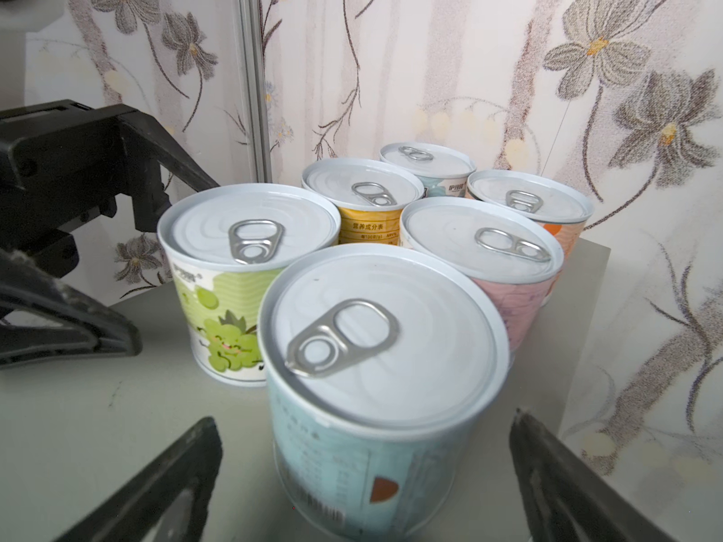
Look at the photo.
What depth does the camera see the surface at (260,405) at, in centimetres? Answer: The distance between the lens and the surface at (260,405) is 13.5 centimetres.
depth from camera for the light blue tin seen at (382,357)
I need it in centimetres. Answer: Along the camera's viewing axis, the light blue tin seen at (382,357) is 8.5 centimetres out.
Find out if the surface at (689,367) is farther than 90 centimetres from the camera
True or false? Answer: false
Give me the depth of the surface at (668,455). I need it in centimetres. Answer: Measured from the camera, the surface at (668,455) is 40.2 centimetres away.
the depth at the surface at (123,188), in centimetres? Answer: From where the picture was taken, the surface at (123,188) is about 18.9 centimetres away.
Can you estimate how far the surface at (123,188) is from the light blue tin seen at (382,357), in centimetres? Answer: As the crow flies, the light blue tin seen at (382,357) to the surface at (123,188) is 19.7 centimetres.
